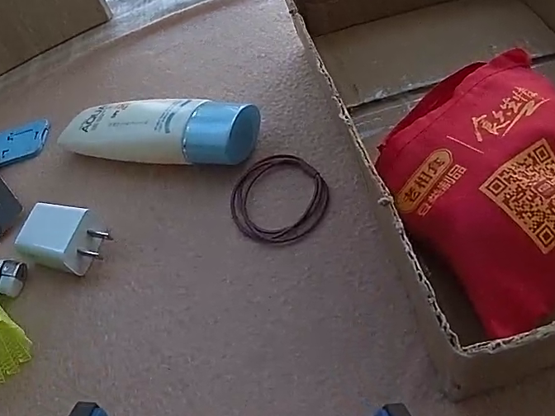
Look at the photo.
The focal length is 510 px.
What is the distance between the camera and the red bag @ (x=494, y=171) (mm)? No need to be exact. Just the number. 169
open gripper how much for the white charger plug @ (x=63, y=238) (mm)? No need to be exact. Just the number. 37
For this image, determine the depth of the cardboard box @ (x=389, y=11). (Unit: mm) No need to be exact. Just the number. 295
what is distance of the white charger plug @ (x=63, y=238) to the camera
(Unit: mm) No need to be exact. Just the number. 275
